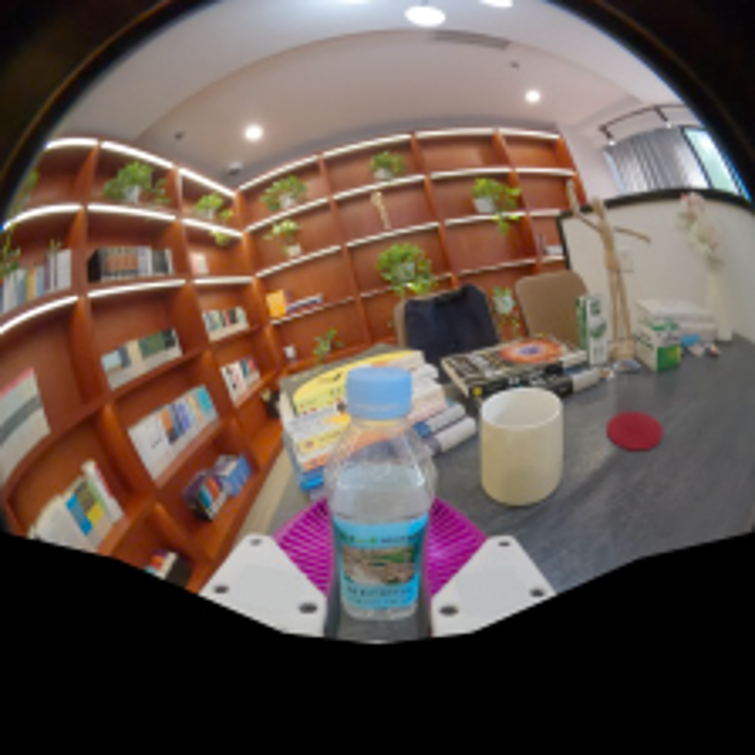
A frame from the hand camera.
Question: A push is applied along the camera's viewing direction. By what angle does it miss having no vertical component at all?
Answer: 17 deg

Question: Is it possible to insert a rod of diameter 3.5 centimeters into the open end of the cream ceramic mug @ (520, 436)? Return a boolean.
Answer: True

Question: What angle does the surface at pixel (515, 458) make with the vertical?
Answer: 3 deg

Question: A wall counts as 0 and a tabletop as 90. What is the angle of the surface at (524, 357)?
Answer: 88 deg

